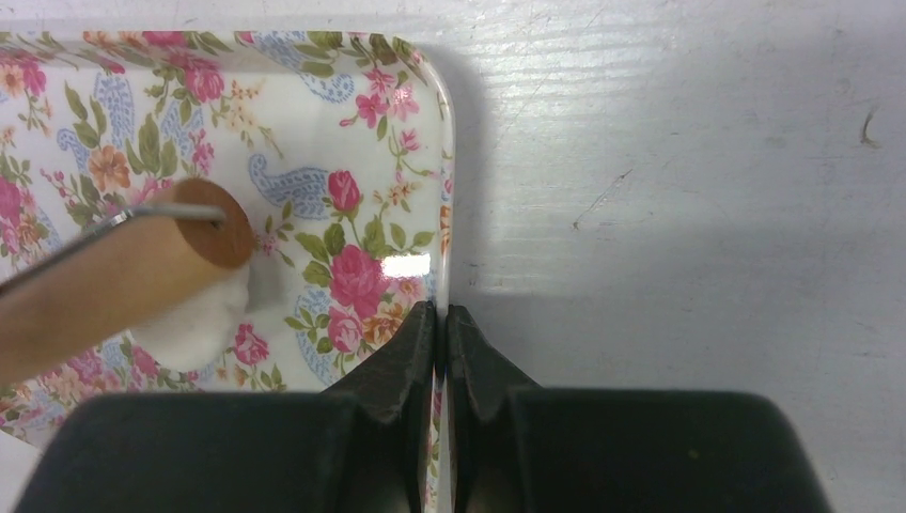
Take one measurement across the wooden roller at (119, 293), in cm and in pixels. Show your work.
Physical size ≈ 2.6 cm
Edges: (90, 243), (136, 322)
Apparent size = √((136 − 90)² + (322 − 243)²) = 91 px
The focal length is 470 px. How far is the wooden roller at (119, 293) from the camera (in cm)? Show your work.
Distance from the camera = focal length × physical size / apparent size = 470 × 2.6 / 91 = 13.4 cm
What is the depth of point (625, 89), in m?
0.114
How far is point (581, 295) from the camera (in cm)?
13.2
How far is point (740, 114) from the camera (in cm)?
10.6
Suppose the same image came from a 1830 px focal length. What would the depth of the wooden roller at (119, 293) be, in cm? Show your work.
Distance from the camera = focal length × physical size / apparent size = 1830 × 2.6 / 91 = 52.3 cm
